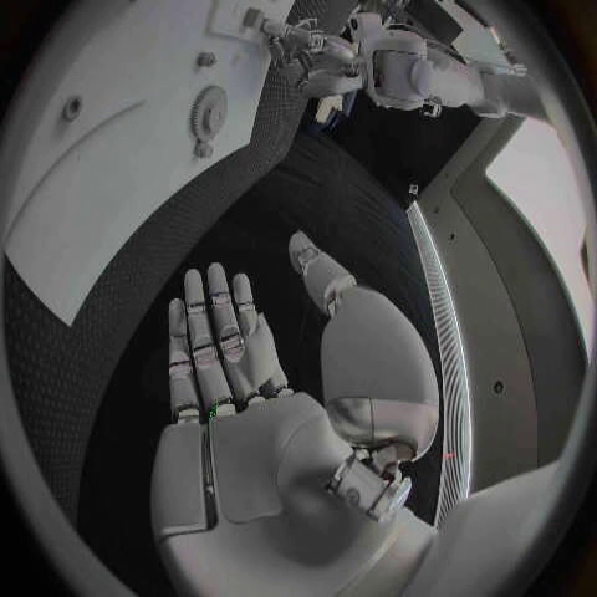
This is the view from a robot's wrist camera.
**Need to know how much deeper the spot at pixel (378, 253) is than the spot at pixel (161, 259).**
79.4 cm

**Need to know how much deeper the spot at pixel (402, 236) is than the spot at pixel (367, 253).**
24.8 cm

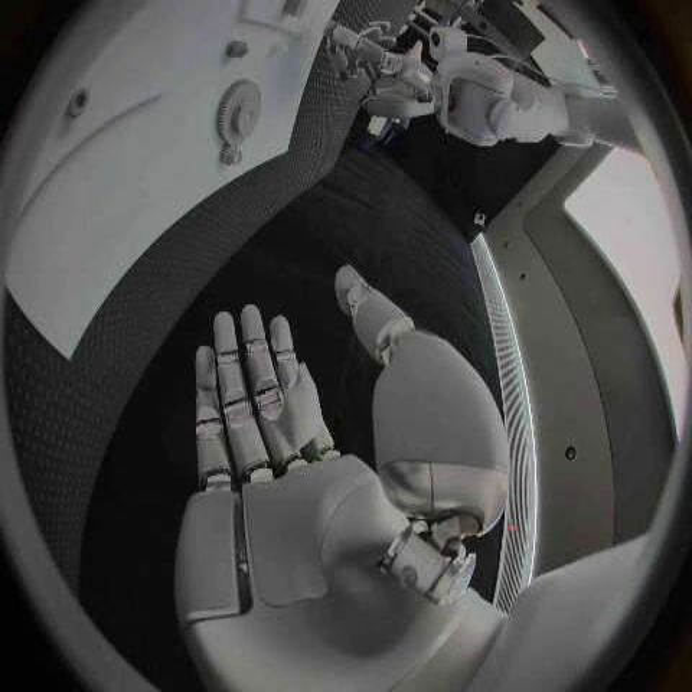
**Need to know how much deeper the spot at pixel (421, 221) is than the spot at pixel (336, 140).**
71.9 cm

